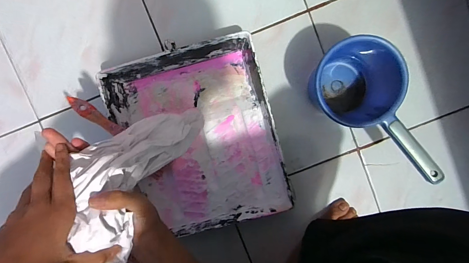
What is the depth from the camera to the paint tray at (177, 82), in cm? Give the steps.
Edge pixels: (175, 48), (222, 226)
Physical size across the view: about 37.2 cm
Size in the image = sqrt((222 - 175)^2 + (226 - 48)^2) = 184 px
Focal length: about 260 px
Depth = focal length * physical size / size in the image = 260 * 37.2 / 184 = 52.6 cm
